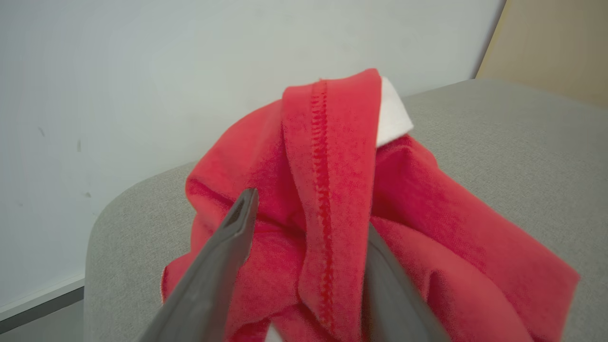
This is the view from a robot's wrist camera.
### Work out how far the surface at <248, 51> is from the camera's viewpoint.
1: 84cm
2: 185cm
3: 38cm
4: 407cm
3

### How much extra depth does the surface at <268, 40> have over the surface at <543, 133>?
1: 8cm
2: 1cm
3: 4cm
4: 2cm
1

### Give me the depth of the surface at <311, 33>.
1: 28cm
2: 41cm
2

